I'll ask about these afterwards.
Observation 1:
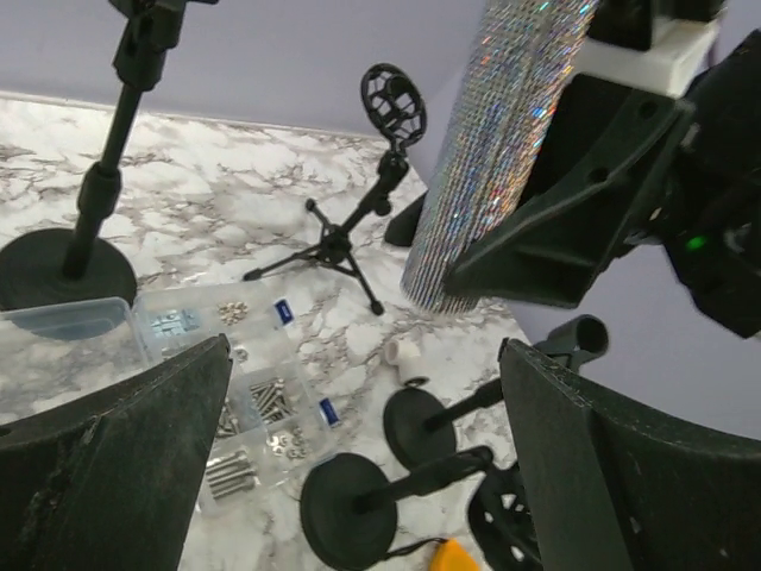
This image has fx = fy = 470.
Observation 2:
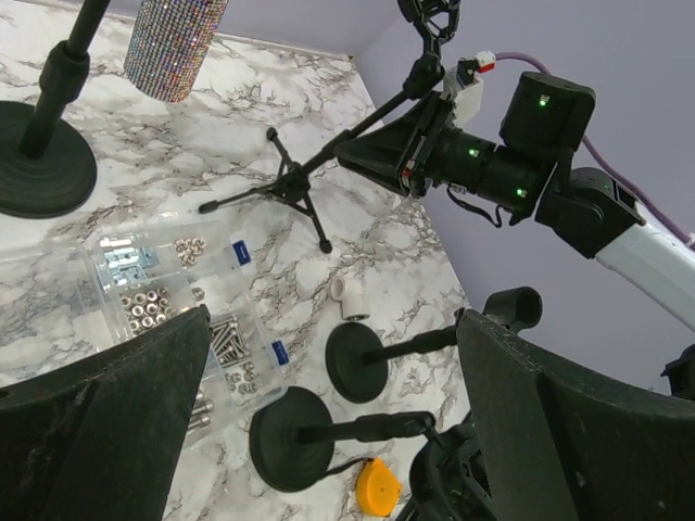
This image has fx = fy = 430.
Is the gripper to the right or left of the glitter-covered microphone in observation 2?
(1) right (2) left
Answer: 1
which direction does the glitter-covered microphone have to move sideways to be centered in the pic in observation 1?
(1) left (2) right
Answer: 1
